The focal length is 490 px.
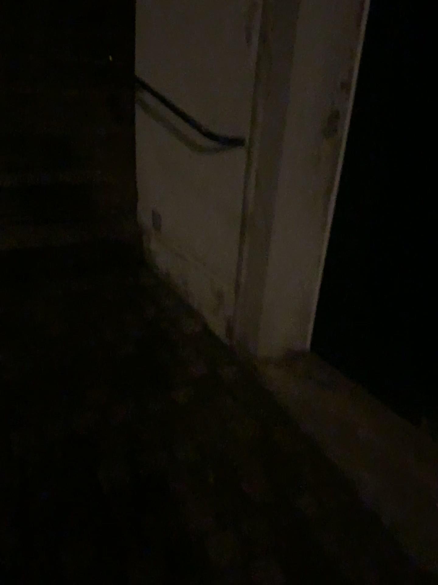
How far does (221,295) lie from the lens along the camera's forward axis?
187 cm

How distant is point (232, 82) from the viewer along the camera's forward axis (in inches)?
62.8

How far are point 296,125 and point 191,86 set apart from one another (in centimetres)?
61

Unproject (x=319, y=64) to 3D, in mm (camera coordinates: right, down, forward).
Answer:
(278, -609, 1345)

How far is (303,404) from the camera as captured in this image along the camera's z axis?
158 cm

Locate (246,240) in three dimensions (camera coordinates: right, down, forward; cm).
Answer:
(10, -16, 167)

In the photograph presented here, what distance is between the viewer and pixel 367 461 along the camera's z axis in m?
1.36

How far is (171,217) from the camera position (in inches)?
84.1

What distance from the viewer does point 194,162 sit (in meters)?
1.90

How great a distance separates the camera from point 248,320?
1.72m

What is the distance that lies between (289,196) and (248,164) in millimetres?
194

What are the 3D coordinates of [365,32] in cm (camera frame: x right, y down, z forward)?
(41, -71, 137)

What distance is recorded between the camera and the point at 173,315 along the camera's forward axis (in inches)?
82.2

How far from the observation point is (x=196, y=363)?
1.84 metres
